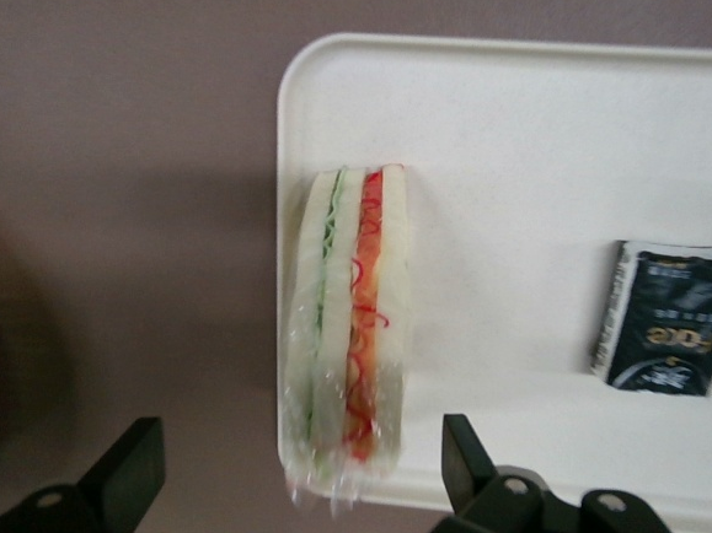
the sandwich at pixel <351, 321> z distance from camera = 197mm
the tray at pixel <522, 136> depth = 237mm
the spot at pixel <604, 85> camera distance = 226mm
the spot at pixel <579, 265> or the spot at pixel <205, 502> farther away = The spot at pixel <205, 502>
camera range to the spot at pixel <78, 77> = 256mm
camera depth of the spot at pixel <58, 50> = 253mm
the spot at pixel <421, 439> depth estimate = 293mm
